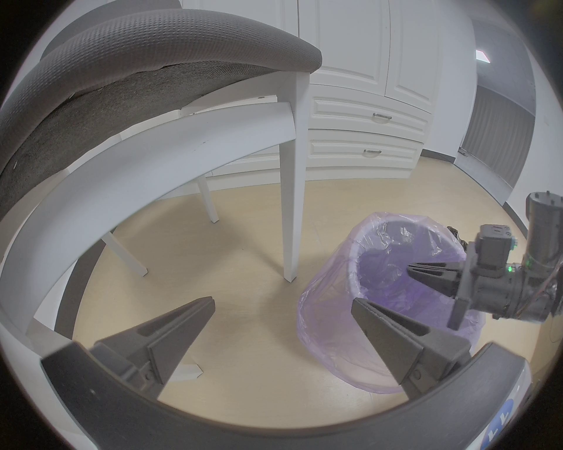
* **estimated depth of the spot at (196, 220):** 57.9 cm
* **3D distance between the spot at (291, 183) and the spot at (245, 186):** 60.9 cm
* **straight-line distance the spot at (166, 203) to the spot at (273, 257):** 66.8 cm
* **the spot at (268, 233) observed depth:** 52.3 cm
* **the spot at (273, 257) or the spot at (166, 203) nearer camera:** the spot at (273, 257)
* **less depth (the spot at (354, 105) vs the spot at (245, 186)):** the spot at (354, 105)
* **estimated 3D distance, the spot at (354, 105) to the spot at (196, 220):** 82.0 cm
